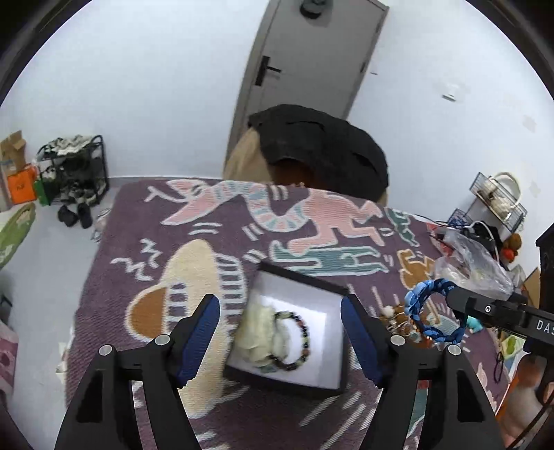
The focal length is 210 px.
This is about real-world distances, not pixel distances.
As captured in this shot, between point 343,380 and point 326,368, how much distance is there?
4.0 centimetres

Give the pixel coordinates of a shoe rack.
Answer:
(72,172)

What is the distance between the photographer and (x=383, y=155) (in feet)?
2.130

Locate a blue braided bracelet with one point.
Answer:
(432,311)

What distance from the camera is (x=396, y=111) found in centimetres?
103.0

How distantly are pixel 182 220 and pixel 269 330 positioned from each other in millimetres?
219

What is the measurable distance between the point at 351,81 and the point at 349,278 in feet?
5.608

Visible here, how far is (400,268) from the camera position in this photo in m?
0.379

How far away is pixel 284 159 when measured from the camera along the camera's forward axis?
0.544m

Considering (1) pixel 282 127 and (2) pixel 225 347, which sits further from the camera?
(1) pixel 282 127

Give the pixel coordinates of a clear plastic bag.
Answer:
(471, 266)

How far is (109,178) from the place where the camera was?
1.305 m

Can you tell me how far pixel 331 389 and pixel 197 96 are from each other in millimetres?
1611

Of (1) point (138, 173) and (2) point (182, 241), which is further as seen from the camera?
(1) point (138, 173)

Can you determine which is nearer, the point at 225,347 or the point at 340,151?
the point at 225,347

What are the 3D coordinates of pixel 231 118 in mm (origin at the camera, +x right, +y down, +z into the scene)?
(-344, -889, 1337)

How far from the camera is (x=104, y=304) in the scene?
0.173 m

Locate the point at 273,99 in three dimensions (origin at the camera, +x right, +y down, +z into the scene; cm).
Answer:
(-4.3, -102.3, 130.0)

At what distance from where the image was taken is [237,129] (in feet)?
4.614

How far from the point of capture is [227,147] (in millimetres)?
1505
